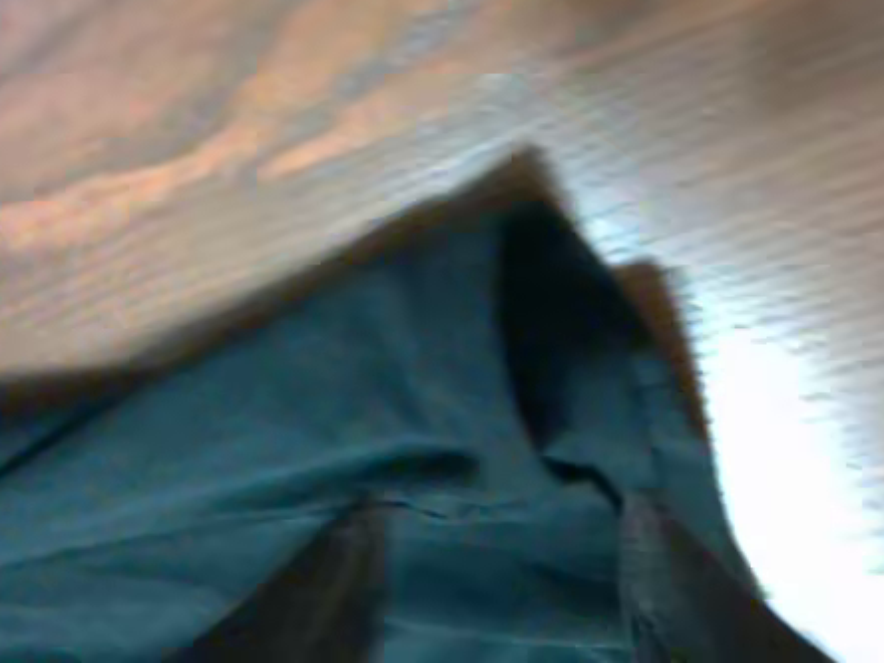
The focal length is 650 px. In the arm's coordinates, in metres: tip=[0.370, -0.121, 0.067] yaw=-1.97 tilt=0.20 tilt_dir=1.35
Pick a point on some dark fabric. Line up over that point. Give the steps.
Dark fabric: at (452, 401)
Where the gripper would land: (566, 306)
Gap right in the picture ≈ -0.029 m
Gap up in the picture ≈ -0.030 m
Picture right, in the arm's axes = (cos(yaw), sin(yaw)) = (cos(-1.97), sin(-1.97)) = (-0.389, -0.921)
Picture up, in the arm's axes = (-sin(yaw), cos(yaw)) = (0.921, -0.389)
Move = gap right × picture right + gap up × picture up = -0.029 × (-0.389, -0.921) + (-0.030) × (0.921, -0.389) = (-0.016, 0.038) m
Target = tip + move = (0.370, -0.121) + (-0.016, 0.038) = (0.354, -0.083) m
Length of the move = √((-0.016)² + 0.038²) = 0.041 m
Already lined up (within 0.02 m)? 0.041 ≥ 0.02, so no
